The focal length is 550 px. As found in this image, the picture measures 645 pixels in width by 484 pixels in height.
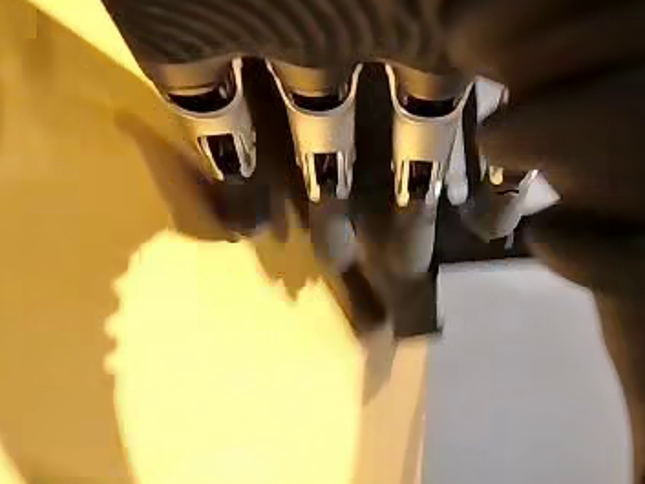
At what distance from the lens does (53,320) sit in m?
0.099

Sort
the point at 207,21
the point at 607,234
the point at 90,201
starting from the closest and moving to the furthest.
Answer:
1. the point at 607,234
2. the point at 207,21
3. the point at 90,201

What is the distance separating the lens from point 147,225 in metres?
0.126

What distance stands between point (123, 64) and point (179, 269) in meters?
0.045

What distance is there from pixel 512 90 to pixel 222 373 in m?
0.106

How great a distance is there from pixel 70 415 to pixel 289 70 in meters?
0.072

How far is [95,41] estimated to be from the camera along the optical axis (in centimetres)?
12.2

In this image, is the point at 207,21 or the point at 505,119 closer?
the point at 505,119

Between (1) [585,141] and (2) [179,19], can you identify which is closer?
(1) [585,141]

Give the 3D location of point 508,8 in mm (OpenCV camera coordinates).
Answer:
(19, -23, 57)

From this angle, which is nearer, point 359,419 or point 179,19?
point 179,19

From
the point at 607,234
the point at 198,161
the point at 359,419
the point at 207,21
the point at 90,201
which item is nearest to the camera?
the point at 607,234

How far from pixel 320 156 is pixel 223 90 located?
0.104ft

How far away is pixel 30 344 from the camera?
3.68 inches

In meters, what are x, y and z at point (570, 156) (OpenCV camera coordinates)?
(0.026, -0.009, 0.057)

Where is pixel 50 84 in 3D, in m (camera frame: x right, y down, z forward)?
(-0.048, -0.027, 0.109)

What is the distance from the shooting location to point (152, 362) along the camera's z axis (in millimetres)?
119

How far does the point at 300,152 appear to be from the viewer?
5.51 inches

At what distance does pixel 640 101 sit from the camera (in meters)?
0.048

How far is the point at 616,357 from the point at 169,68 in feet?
0.273

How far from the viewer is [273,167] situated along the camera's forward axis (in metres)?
0.185

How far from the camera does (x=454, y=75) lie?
0.099m

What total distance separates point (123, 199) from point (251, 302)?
54mm
